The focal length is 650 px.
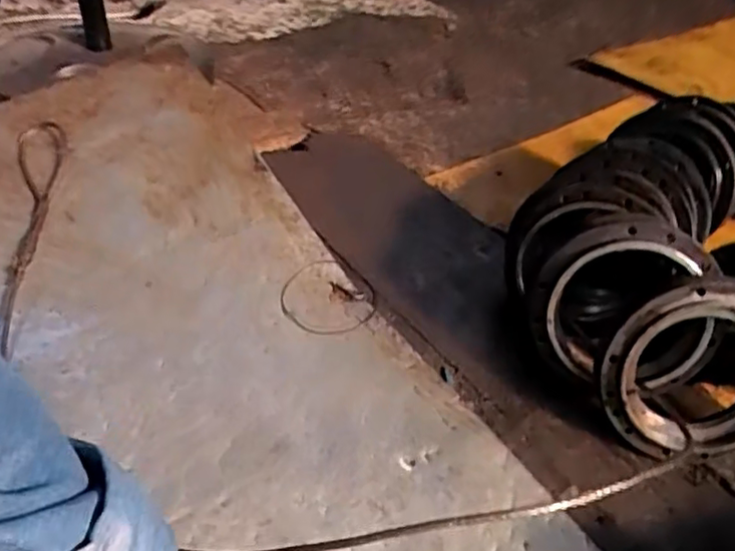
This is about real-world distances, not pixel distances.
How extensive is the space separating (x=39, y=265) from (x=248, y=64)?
2.596 feet

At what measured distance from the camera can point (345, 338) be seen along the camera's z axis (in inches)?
30.03

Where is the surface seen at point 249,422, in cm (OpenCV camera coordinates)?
(-12.1, 15.0, 66.4)

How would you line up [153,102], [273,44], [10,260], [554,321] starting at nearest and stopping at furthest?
[554,321]
[10,260]
[153,102]
[273,44]

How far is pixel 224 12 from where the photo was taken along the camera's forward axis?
1715mm

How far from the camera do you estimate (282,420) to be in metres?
0.672

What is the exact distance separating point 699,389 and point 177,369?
59.6 cm

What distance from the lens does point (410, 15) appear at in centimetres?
158.4

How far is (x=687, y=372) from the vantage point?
669 millimetres

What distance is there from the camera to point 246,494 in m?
0.615

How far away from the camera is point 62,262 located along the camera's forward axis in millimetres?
822

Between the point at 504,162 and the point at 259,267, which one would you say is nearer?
the point at 259,267

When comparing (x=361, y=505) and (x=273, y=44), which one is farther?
(x=273, y=44)

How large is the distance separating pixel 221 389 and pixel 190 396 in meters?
0.034

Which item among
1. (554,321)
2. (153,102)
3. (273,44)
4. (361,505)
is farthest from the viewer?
(273,44)

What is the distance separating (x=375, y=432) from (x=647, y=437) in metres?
0.276

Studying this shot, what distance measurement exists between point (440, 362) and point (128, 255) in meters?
0.411

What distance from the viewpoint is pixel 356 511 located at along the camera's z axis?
0.618 meters

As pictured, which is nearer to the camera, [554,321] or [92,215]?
[554,321]

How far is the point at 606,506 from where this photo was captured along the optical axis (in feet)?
2.063

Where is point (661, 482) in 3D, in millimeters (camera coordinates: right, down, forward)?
(292, 206, 650)

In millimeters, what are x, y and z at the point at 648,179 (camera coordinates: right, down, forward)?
(326, -111, 759)

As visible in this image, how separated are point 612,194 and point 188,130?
57.2 cm
